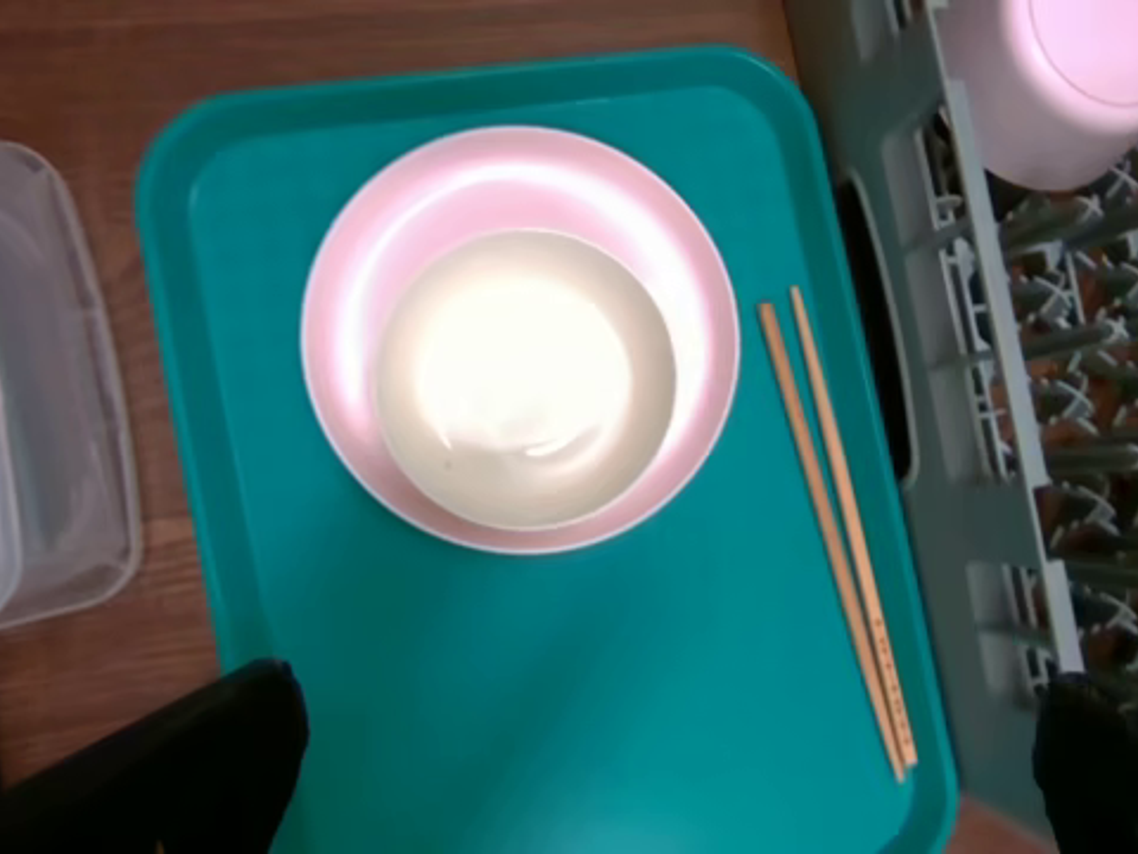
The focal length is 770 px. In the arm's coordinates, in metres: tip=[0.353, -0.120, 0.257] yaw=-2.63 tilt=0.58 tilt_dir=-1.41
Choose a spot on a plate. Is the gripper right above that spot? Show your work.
Plate: at (366, 262)
Where the gripper would land: (546, 556)
Error right in the picture ≈ -0.080 m
Error up in the picture ≈ 0.127 m
Picture right, in the arm's axes = (cos(yaw), sin(yaw)) = (cos(-2.63), sin(-2.63)) = (-0.872, -0.490)
Picture up, in the arm's axes = (-sin(yaw), cos(yaw)) = (0.490, -0.872)
Move = error right × picture right + error up × picture up = -0.080 × (-0.872, -0.490) + 0.127 × (0.490, -0.872) = (0.132, -0.072) m
New position = tip + move = (0.353, -0.120) + (0.132, -0.072) = (0.485, -0.192) m
Length of the move = √(0.132² + (-0.072)²) = 0.150 m
Lined up (within 0.02 m)? 0.150 ≥ 0.02, so no
